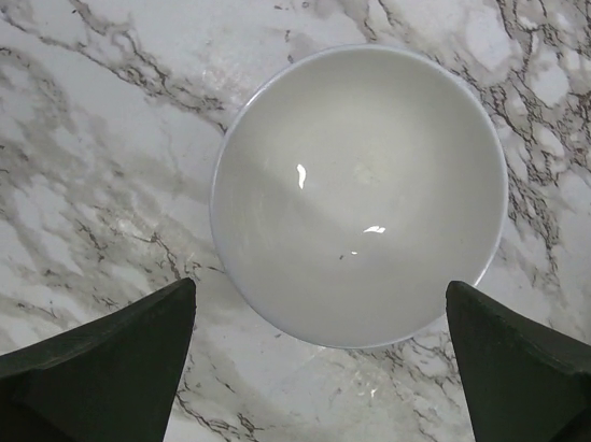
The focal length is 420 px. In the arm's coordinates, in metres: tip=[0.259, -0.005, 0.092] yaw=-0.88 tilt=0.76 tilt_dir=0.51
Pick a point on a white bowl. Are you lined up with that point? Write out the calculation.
White bowl: pixel (357, 189)
Where the gripper would land if lowered vertically: (301, 253)
Offset right in the picture ≈ 0.031 m
Offset up in the picture ≈ 0.034 m
Picture right, in the arm's axes = (cos(yaw), sin(yaw)) = (cos(-0.88), sin(-0.88)) = (0.637, -0.771)
Picture up, in the arm's axes = (-sin(yaw), cos(yaw)) = (0.771, 0.637)
Move = offset right × picture right + offset up × picture up = 0.031 × (0.637, -0.771) + 0.034 × (0.771, 0.637) = (0.046, -0.002) m
Target = tip + move = (0.259, -0.005) + (0.046, -0.002) = (0.305, -0.007) m
Length of the move = √(0.046² + (-0.002)²) = 0.046 m
Lined up (within 0.02 m)? 0.046 ≥ 0.02, so no
